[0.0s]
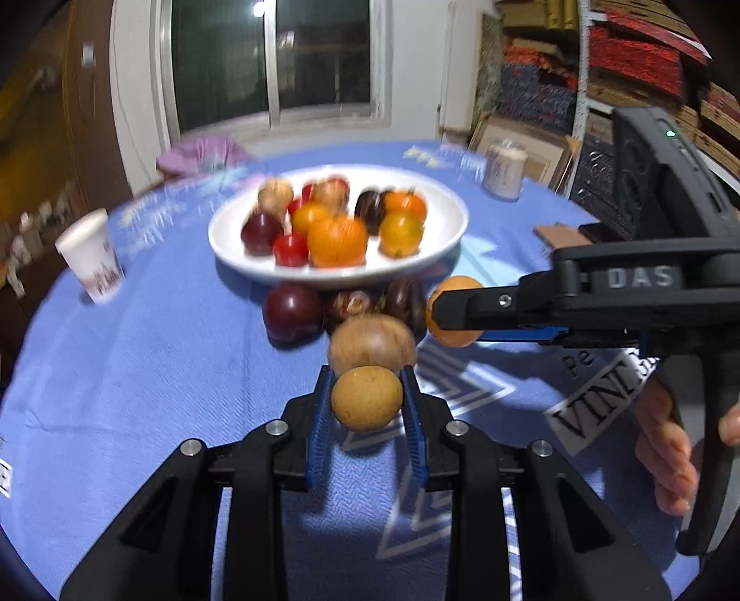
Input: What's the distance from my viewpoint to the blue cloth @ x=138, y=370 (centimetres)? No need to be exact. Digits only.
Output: 16
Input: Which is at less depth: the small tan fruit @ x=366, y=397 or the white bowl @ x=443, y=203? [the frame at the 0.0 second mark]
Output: small tan fruit
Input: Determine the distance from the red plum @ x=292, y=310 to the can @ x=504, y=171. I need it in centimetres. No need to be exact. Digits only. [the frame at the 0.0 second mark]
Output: 38
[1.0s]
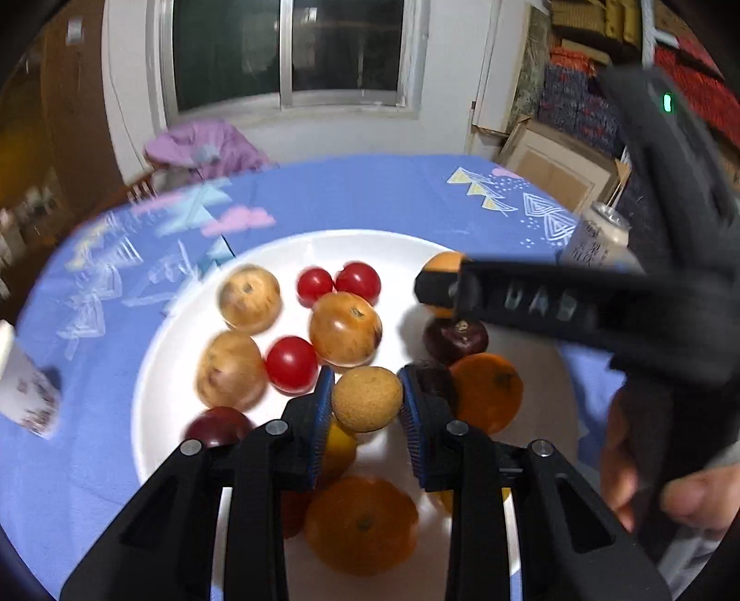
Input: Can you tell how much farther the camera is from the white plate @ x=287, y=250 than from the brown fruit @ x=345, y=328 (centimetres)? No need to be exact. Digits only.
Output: 6
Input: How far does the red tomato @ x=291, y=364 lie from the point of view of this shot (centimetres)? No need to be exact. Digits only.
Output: 14
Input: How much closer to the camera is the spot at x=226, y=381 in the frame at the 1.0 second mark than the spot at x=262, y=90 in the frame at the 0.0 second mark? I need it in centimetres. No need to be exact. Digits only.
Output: 93
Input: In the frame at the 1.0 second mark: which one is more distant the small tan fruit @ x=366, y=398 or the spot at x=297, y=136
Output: spot at x=297, y=136
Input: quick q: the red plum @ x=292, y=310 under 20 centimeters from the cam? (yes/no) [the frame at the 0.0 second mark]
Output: Yes.
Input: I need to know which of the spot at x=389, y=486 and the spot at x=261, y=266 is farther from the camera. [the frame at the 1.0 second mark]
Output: spot at x=261, y=266
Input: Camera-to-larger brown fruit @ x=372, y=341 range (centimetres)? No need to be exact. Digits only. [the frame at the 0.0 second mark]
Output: 13
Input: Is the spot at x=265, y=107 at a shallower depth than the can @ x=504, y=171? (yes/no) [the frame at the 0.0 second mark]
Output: No.
